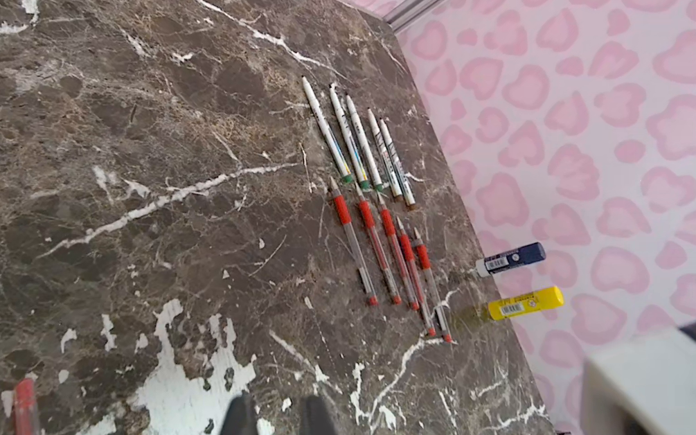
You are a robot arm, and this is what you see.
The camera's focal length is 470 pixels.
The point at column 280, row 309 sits 40 cm from the camera.
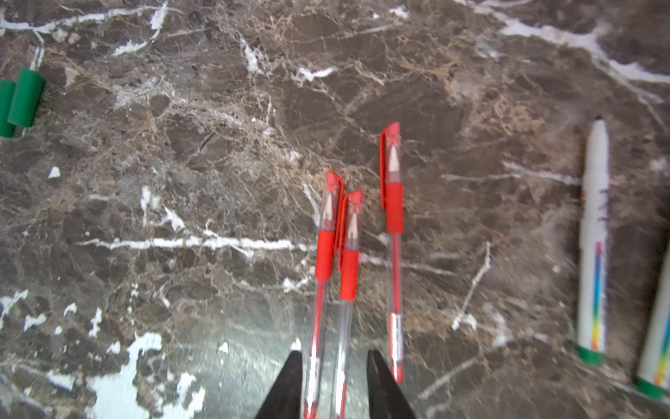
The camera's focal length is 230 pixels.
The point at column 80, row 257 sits 18 cm from the camera.
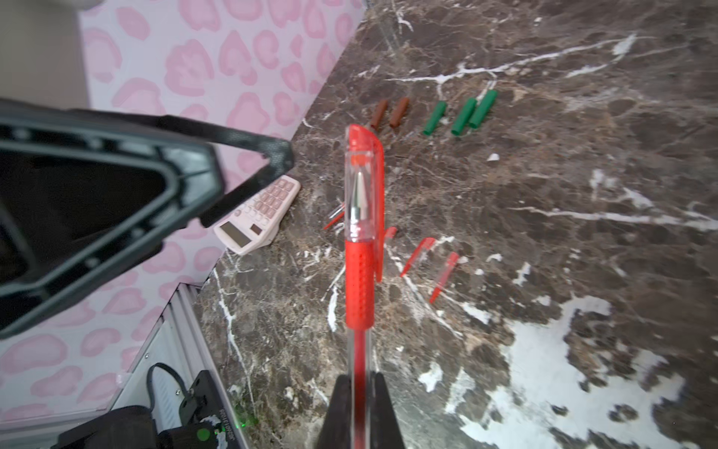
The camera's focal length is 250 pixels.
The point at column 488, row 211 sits 25 cm from the camera.
